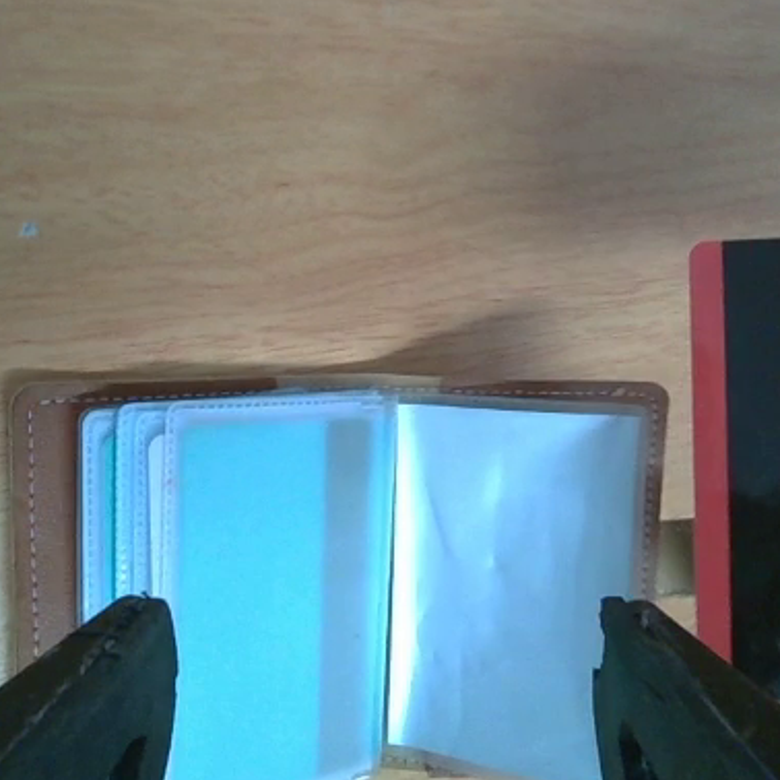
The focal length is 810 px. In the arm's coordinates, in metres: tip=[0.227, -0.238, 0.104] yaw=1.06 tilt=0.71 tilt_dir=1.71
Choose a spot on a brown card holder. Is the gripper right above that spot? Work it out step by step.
Brown card holder: pixel (48, 409)
Where the gripper would land: (158, 505)
Error right in the image ≈ -0.019 m
Error up in the image ≈ 0.019 m
Image right, in the arm's axes = (cos(yaw), sin(yaw)) = (cos(1.06), sin(1.06)) = (0.489, 0.872)
Image up, in the arm's axes = (-sin(yaw), cos(yaw)) = (-0.872, 0.489)
Move = error right × image right + error up × image up = -0.019 × (0.489, 0.872) + 0.019 × (-0.872, 0.489) = (-0.026, -0.007) m
New position = tip + move = (0.227, -0.238) + (-0.026, -0.007) = (0.201, -0.245) m
Distance to move = √((-0.026)² + (-0.007)²) = 0.027 m
Lined up (within 0.02 m)? 0.027 ≥ 0.02, so no
